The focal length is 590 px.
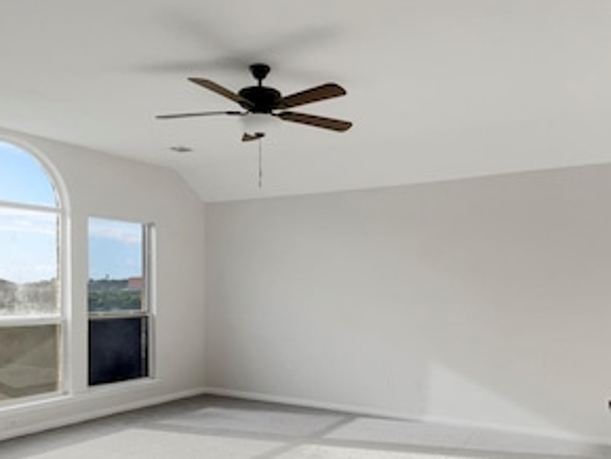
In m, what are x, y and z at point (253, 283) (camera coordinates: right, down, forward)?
(-0.63, 0.69, 7.36)

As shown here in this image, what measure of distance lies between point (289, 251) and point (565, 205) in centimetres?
310

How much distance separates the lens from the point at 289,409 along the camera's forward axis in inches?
261

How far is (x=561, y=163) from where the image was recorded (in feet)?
17.9

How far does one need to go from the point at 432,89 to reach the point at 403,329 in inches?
112

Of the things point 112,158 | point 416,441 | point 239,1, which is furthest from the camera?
point 112,158

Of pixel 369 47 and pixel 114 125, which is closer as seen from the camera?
pixel 369 47

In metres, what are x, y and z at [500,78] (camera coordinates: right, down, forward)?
(1.30, -0.98, 4.05)

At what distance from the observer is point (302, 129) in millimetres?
5349

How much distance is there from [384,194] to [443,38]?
316 centimetres

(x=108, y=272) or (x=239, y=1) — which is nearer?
(x=239, y=1)

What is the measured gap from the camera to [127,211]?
6711 millimetres

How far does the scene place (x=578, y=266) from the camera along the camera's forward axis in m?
5.35

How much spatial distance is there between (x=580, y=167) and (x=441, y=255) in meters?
1.53

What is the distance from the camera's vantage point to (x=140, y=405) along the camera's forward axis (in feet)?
22.0

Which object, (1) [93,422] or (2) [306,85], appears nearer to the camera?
(2) [306,85]

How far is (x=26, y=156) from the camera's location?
583cm

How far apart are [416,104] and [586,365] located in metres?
2.83

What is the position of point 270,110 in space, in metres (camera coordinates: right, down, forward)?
(-0.22, -0.75, 3.92)

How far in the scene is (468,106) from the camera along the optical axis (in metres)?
4.67

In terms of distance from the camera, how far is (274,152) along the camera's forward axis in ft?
20.8

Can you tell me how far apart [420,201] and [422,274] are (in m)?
0.77

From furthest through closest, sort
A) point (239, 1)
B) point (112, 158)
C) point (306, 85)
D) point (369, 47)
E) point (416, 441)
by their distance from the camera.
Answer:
point (112, 158) → point (416, 441) → point (306, 85) → point (369, 47) → point (239, 1)
